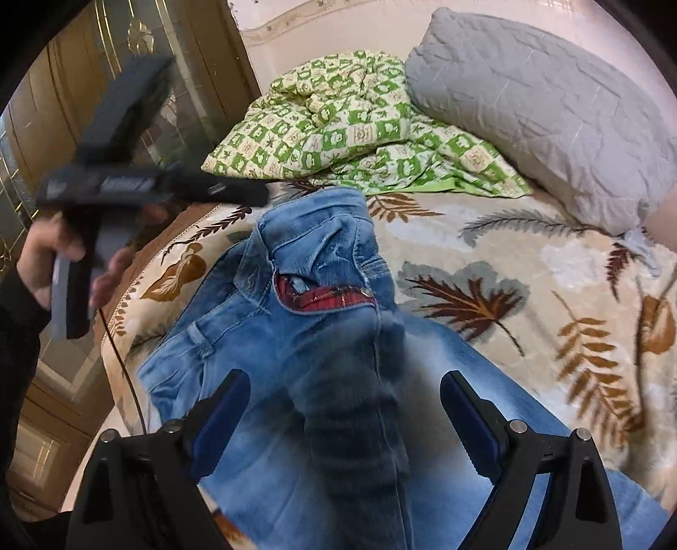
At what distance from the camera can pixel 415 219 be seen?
1.118 ft

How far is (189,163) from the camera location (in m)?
0.79

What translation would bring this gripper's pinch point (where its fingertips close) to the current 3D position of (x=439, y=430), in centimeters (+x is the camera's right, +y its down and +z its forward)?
(6.0, 4.6, 1.1)

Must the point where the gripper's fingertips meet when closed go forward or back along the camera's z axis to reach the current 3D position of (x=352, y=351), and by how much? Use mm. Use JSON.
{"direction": "forward", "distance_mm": 26}

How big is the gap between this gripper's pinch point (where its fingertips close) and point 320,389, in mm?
35

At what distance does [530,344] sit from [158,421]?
1.302 ft

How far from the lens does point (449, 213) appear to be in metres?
0.34

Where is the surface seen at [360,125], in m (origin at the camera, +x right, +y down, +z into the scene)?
(0.029, -0.289, 0.366)

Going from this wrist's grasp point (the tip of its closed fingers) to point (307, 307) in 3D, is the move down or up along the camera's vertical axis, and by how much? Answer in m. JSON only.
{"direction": "up", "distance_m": 0.030}

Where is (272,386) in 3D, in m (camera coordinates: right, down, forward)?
(-0.057, 0.072, 0.198)

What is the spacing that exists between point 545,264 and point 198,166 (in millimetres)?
1118

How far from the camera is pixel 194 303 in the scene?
10.89 inches

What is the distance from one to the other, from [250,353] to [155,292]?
0.901ft

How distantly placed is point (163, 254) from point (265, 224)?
36.9cm

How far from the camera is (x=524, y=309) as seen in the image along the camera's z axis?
0.22 m

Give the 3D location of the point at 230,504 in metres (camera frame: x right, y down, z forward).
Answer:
(-0.082, 0.151, 0.132)

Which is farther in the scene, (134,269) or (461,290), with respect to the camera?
(134,269)

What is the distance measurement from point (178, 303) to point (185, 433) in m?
0.32

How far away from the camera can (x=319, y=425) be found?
0.15 m

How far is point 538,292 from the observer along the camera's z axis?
225 millimetres

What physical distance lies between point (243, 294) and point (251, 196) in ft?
0.50

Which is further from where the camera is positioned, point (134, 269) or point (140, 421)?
point (134, 269)

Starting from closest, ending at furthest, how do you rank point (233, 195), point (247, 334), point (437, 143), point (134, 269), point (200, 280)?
1. point (233, 195)
2. point (247, 334)
3. point (200, 280)
4. point (437, 143)
5. point (134, 269)

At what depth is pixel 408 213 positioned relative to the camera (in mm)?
351

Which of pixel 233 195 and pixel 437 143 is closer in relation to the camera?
pixel 233 195

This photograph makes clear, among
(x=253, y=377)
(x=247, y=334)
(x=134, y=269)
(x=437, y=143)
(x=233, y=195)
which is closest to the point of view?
(x=233, y=195)

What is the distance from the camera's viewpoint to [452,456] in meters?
0.13
